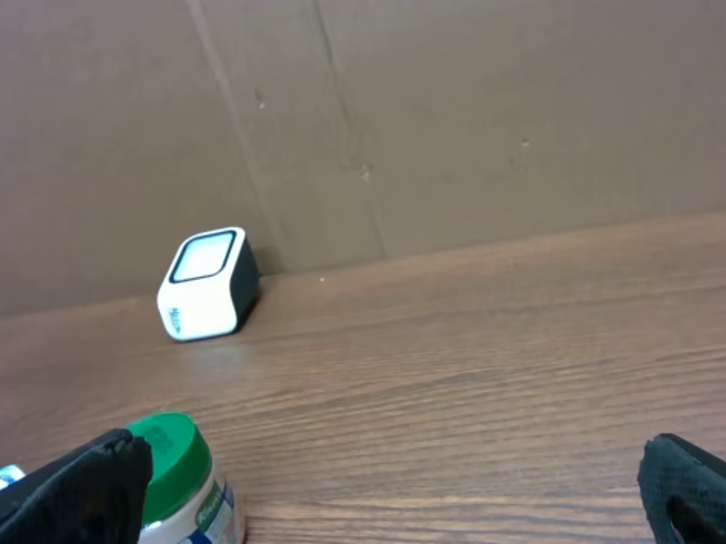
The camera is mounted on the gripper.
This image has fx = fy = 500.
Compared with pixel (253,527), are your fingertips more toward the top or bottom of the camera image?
top
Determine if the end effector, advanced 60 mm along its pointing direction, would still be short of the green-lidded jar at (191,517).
yep
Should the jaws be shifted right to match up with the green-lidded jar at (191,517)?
nope
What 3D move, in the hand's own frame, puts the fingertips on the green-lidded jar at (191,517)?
left: 114 mm, down: 156 mm and forward: 114 mm
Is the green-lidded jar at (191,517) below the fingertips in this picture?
yep
